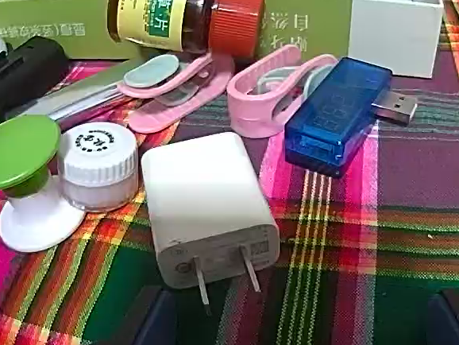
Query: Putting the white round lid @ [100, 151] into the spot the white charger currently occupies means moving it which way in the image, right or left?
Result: Right.
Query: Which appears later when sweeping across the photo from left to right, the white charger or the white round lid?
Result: The white charger.
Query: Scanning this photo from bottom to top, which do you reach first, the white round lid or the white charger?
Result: The white charger.
